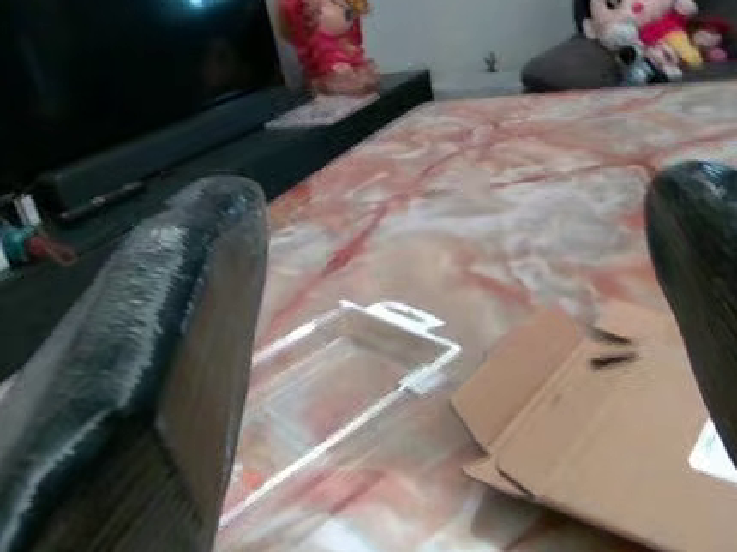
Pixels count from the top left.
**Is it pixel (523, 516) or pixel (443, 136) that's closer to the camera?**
pixel (523, 516)

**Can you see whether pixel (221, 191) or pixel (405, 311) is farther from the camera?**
pixel (405, 311)

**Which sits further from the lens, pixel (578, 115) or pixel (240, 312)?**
pixel (578, 115)

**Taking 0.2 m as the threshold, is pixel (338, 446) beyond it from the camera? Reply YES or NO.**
YES

